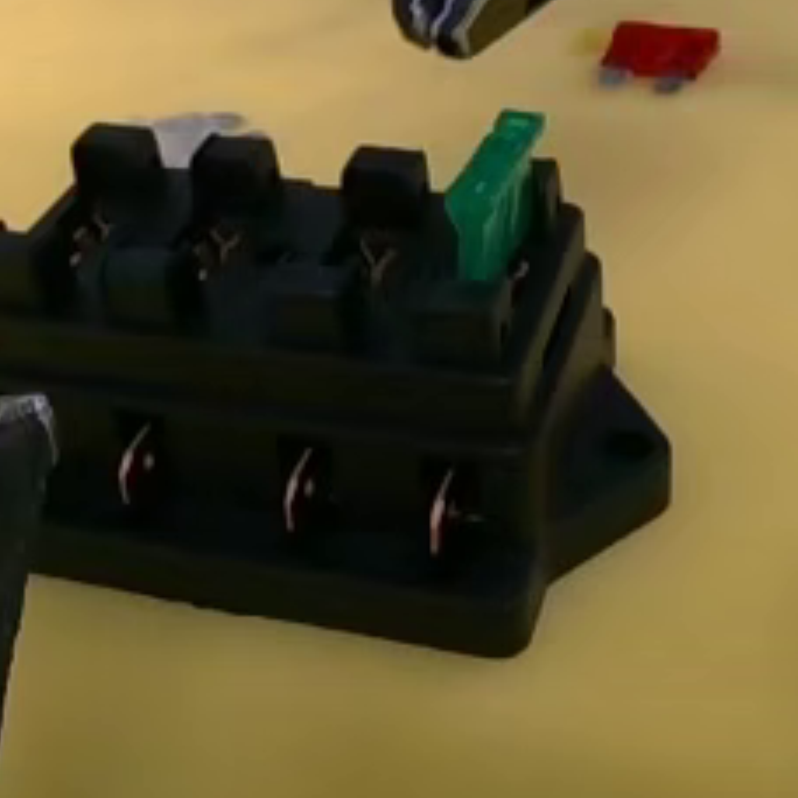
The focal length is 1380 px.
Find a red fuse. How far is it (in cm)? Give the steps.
Location: (656, 54)
Opposite edges: (608, 51), (713, 62)
Span in pixels = sqrt((713 - 608)**2 + (62 - 51)**2) = 106 px
Real span ~ 1.8 cm
Depth = focal length * real span / span in pixels = 1380 * 1.8 / 106 = 23.4 cm
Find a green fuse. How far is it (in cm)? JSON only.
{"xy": [484, 204], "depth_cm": 13.5}
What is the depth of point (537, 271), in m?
0.139
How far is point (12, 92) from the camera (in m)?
0.252
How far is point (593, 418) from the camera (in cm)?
14.8
